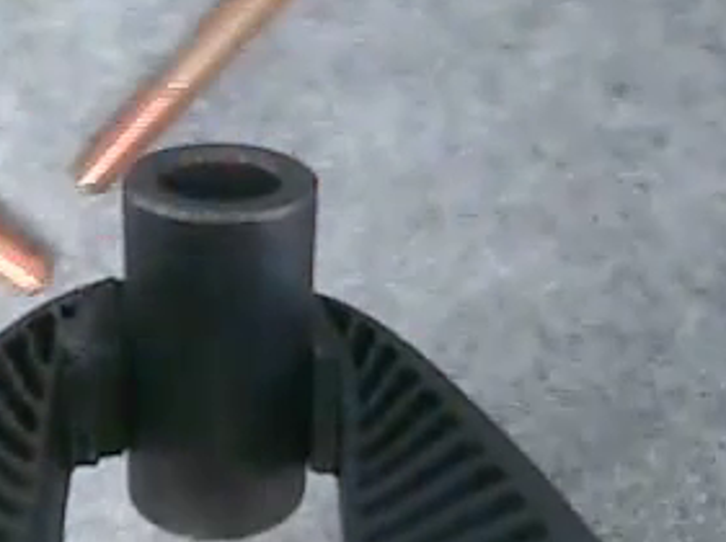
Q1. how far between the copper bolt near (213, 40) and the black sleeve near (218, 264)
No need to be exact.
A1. around 14 cm

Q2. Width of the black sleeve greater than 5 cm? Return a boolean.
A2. false

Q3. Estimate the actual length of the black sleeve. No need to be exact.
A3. around 4 cm

